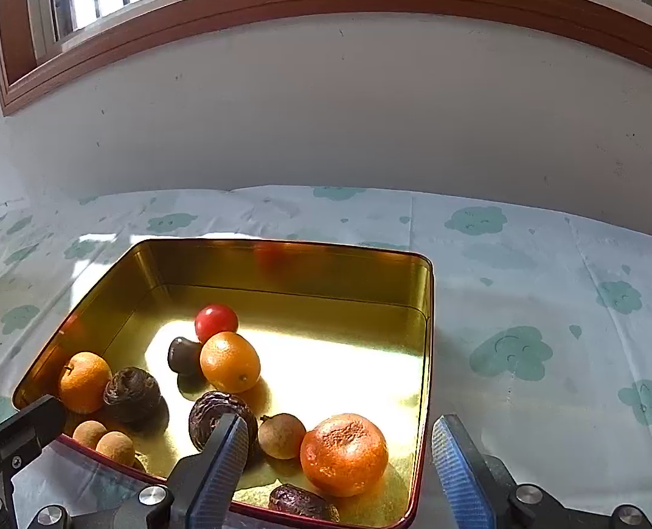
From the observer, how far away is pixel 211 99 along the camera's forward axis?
0.54 metres

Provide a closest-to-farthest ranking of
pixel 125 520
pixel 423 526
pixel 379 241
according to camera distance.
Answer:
pixel 125 520 < pixel 423 526 < pixel 379 241

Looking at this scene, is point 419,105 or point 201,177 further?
point 201,177

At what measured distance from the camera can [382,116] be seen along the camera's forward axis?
1.638ft

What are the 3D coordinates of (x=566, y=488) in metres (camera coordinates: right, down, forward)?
(0.131, 0.116, 0.144)

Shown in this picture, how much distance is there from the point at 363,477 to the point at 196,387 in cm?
12.8

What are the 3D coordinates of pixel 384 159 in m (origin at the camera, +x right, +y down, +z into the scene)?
(0.084, -0.157, 0.534)

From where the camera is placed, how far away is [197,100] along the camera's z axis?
54.6 cm

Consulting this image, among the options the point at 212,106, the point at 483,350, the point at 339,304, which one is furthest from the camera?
the point at 212,106

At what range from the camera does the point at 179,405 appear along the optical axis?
211mm

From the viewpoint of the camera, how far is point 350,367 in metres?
0.23

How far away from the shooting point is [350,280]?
267mm

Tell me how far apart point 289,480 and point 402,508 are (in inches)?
2.34

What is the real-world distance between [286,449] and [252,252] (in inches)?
5.92

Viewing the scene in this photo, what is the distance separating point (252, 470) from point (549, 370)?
19.9 cm

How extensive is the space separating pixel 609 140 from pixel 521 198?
0.573 ft

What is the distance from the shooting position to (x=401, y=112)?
48.9cm

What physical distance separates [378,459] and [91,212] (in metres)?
0.53

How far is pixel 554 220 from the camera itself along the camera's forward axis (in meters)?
0.36

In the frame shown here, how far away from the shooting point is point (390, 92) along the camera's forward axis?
47.7 centimetres

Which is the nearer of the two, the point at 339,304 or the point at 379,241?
the point at 339,304

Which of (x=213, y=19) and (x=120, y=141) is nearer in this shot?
(x=213, y=19)

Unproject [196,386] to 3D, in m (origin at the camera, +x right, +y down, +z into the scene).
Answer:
(-0.085, 0.077, 0.223)
